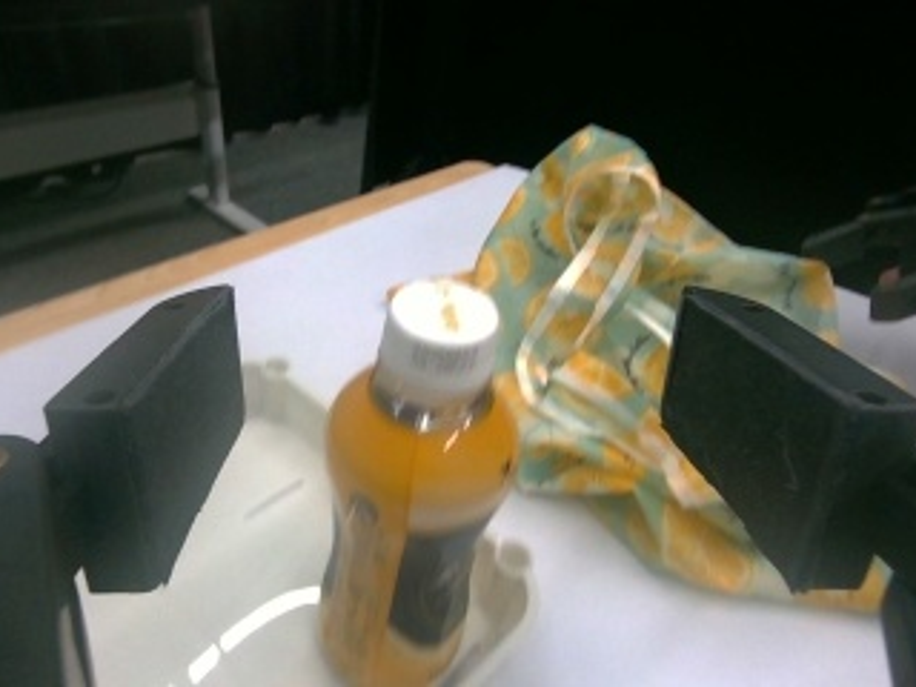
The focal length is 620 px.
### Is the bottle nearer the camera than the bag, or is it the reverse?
bottle

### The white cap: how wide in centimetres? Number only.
3.1

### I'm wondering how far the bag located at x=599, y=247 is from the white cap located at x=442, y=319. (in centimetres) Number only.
21.3

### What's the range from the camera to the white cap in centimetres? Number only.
17.4

